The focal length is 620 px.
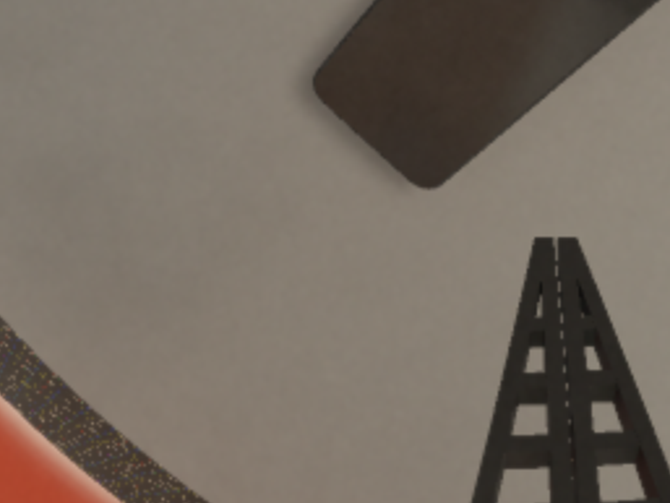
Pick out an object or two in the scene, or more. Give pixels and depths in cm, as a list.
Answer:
- phone (501, 6): 20.1 cm

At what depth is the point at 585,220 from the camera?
252 mm

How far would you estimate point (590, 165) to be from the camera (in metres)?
0.234

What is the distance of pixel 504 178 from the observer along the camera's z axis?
0.256 m

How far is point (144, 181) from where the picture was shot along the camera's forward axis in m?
0.366
